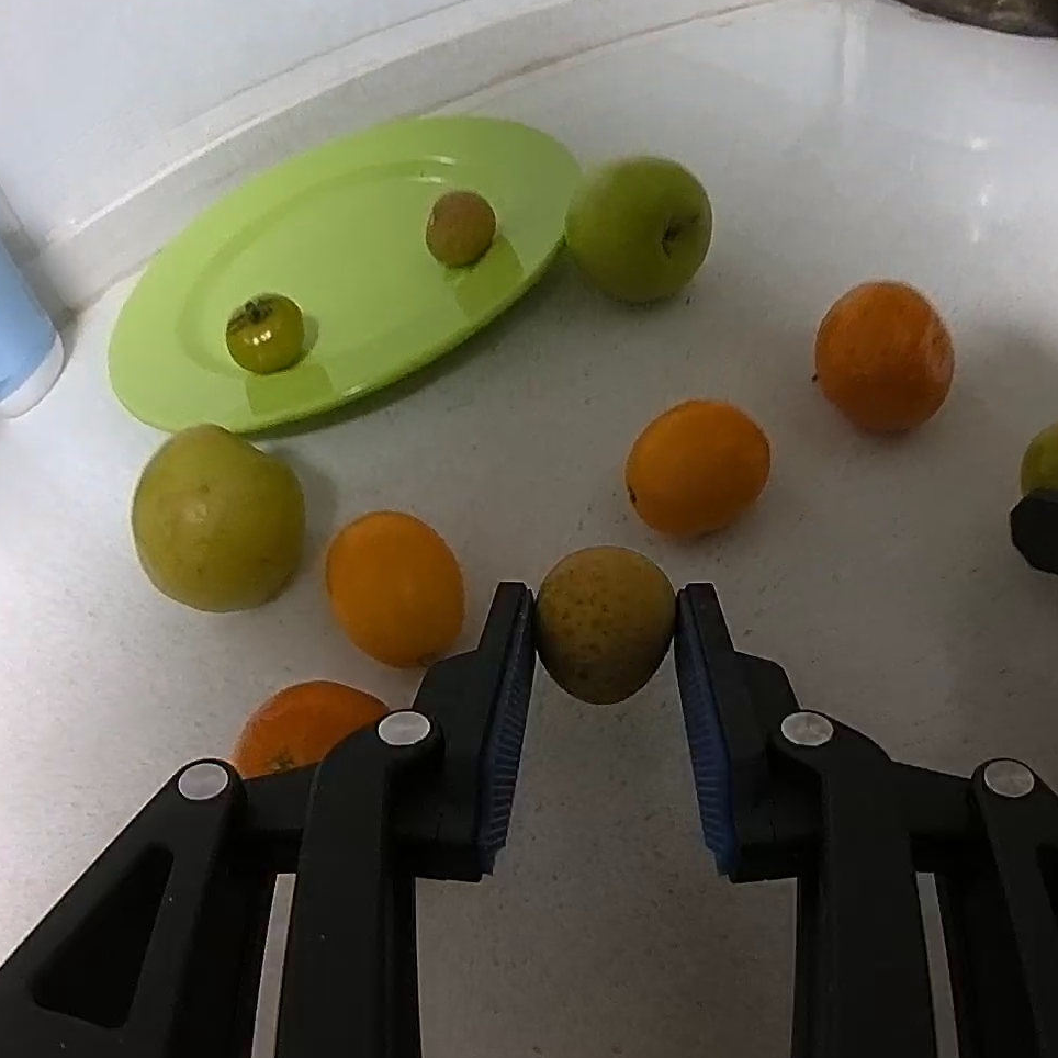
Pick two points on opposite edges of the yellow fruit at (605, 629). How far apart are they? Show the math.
Real size ~ 2.8 cm
Endpoints: (604, 704), (608, 547)
Size in pixels = sqrt((608 - 604)**2 + (704 - 547)**2) = 157 px
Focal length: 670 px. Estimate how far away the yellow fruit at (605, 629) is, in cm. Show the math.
Distance = focal length * real size / size in pixels = 670 * 2.8 / 157 = 11.9 cm
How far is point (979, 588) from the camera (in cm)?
14.7
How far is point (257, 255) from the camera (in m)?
0.289
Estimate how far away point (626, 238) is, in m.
0.204
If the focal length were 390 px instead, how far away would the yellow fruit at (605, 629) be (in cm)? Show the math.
Distance = focal length * real size / size in pixels = 390 * 2.8 / 157 = 7.0 cm
